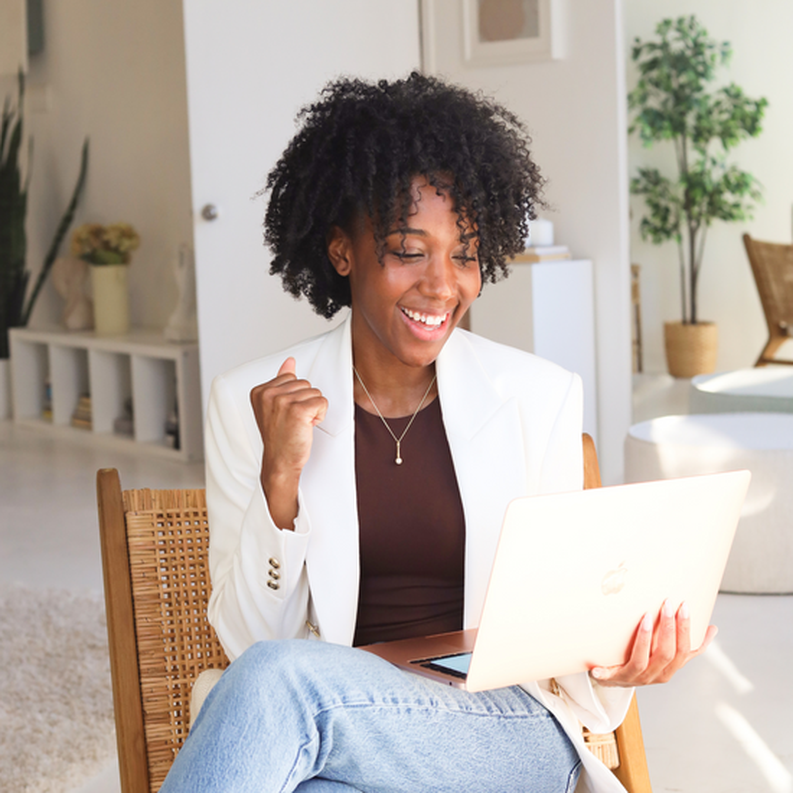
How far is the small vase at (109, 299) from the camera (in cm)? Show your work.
Edge pixels: (108, 265), (111, 334)
Real size ≈ 35.2 cm
Apparent size = sqrt((111 - 108)^2 + (334 - 265)^2) = 69 px
Focal length ≈ 1080 px
Distance = focal length * real size / apparent size = 1080 * 35.2 / 69 = 551.0 cm
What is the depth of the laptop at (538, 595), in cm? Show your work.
Edge pixels: (370, 646), (722, 580)
Real size ≈ 31.8 cm
Apparent size = sqrt((722 - 370)^2 + (646 - 580)^2) = 358 px
Distance = focal length * real size / apparent size = 1080 * 31.8 / 358 = 95.9 cm
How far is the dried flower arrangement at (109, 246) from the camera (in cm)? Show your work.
Edge pixels: (71, 245), (139, 242)
Real size ≈ 34.1 cm
Apparent size = sqrt((139 - 71)^2 + (245 - 242)^2) = 68 px
Distance = focal length * real size / apparent size = 1080 * 34.1 / 68 = 541.6 cm
